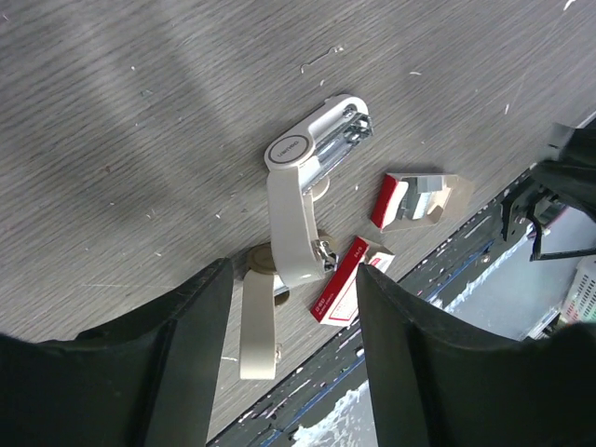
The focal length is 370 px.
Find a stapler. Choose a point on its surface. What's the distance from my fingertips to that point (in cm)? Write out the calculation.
Where the fingertips would meet: at (292, 266), depth ≈ 14.9 cm
Stapler: at (301, 158), depth ≈ 16.8 cm
Ahead = object depth - fingertip depth = 16.8 - 14.9 = 1.9 cm
Right of the fingertips ≈ 0.4 cm
Down from the fingertips ≈ -4.7 cm
Distance = √(ahead² + right² + down²) = √(1.9² + 0.4² + (-4.7)²) = 5.1 cm
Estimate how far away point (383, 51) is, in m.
0.197
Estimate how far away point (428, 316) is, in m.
0.088
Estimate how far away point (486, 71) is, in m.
0.255
